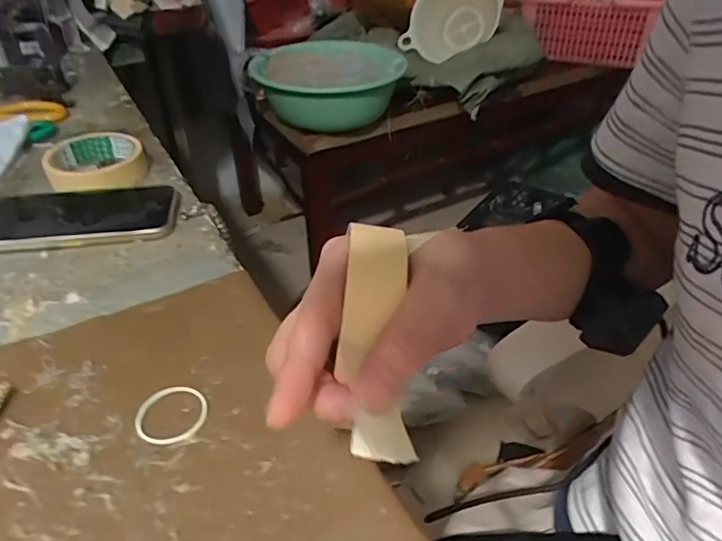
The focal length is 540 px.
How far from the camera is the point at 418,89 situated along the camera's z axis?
120.2 cm

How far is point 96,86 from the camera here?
30.07 inches

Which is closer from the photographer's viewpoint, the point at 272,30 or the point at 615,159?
the point at 615,159

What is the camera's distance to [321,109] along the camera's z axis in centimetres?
106.1

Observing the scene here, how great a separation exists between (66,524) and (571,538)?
30.4 cm

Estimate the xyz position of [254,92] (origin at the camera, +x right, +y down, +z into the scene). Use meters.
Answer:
(-0.232, -0.387, 1.183)

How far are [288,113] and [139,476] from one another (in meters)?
0.85

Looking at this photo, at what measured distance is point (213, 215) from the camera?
50.2 cm

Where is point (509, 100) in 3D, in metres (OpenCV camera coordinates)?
(0.350, -0.401, 1.281)

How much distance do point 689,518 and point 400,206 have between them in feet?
4.97

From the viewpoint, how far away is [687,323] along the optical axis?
0.27 meters

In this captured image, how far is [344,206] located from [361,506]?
40.54 inches

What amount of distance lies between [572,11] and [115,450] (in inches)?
54.90

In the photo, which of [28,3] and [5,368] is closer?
[5,368]

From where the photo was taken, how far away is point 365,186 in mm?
1257

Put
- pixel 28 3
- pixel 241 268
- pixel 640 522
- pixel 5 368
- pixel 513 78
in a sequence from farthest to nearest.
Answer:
pixel 513 78, pixel 28 3, pixel 241 268, pixel 5 368, pixel 640 522

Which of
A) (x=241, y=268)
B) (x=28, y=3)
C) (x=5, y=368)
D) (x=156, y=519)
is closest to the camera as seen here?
(x=156, y=519)

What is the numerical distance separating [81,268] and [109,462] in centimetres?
19.7

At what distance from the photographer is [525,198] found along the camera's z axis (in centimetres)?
152.7

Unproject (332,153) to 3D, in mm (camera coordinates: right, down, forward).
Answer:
(-61, -246, 1147)

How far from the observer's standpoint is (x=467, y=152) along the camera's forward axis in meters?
1.40

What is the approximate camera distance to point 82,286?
424 mm

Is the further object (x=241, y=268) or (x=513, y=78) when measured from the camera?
(x=513, y=78)
